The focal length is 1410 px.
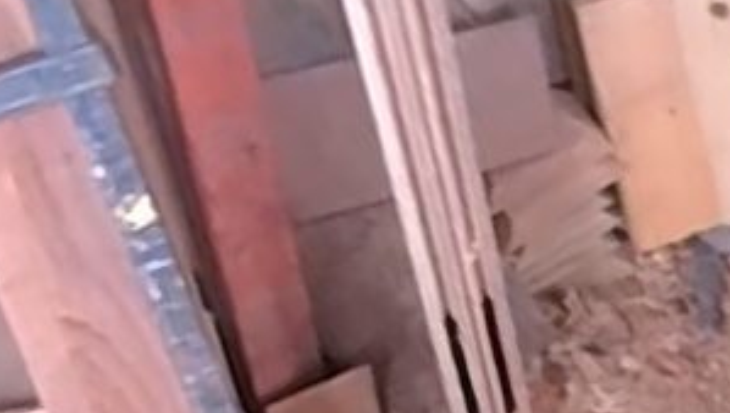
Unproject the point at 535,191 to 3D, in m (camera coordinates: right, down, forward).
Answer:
(0.170, -0.015, 1.388)

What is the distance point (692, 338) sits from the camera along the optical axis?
54.46 inches

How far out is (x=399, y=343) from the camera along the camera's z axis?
139.1cm

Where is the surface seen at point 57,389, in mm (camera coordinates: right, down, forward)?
(-221, 132, 1041)

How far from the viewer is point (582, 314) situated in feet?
4.719

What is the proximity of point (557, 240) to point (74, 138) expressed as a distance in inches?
25.75

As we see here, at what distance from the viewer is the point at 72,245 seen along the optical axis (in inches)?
38.43

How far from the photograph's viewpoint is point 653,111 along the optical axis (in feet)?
4.585

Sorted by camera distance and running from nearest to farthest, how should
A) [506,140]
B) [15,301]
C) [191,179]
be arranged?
1. [15,301]
2. [191,179]
3. [506,140]

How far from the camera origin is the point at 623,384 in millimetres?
1366

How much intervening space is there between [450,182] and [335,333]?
28.8cm

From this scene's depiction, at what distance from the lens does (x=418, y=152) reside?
44.49 inches

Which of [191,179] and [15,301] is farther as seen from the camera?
[191,179]

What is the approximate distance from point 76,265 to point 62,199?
5.6cm

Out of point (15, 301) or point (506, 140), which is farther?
point (506, 140)

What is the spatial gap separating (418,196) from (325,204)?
21.2cm

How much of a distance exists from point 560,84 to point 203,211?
1.403 ft

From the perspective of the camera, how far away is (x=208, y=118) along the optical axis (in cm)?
118.7

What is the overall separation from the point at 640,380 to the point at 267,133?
1.461 ft

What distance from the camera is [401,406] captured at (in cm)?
140.6

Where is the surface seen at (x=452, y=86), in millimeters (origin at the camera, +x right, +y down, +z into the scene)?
(69, -93, 1097)

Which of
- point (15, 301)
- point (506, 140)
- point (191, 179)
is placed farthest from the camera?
point (506, 140)
